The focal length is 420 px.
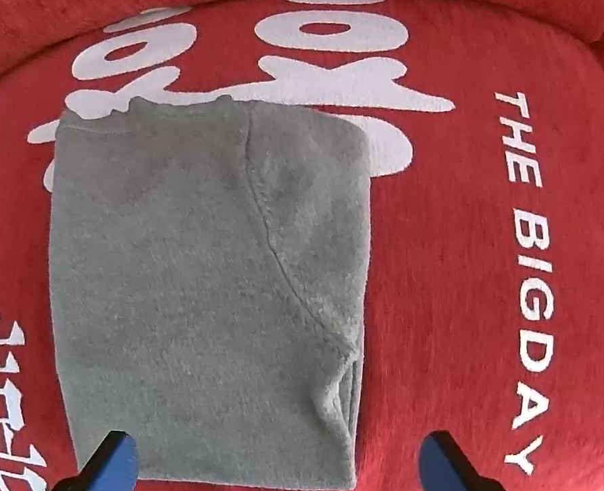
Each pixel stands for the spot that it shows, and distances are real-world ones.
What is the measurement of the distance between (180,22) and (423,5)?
0.26 meters

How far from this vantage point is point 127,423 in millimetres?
247

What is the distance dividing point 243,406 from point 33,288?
0.23 metres

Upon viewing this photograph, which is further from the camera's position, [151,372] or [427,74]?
[427,74]

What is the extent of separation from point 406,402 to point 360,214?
5.53 inches

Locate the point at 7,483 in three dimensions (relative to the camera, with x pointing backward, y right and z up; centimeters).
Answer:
(-30.1, -30.9, -23.3)

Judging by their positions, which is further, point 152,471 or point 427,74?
point 427,74

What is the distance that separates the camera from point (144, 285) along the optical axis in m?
0.26

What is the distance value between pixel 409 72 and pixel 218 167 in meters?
0.20

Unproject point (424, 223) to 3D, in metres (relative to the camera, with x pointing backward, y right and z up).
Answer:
(-0.314, 0.095, 0.019)

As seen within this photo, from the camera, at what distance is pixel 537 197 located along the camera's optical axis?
1.053 ft

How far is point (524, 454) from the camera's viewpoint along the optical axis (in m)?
0.28

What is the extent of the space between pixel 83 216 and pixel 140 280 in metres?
0.07

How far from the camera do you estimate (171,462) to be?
247 millimetres

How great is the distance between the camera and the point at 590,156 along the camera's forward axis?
337mm

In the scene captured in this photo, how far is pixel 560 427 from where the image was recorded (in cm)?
28.2

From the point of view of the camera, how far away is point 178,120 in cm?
30.6

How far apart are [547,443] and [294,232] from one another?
0.28 meters

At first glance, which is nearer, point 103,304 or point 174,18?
point 103,304

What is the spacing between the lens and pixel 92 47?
394mm

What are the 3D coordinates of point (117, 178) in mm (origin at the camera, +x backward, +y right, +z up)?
(-282, -132, 53)
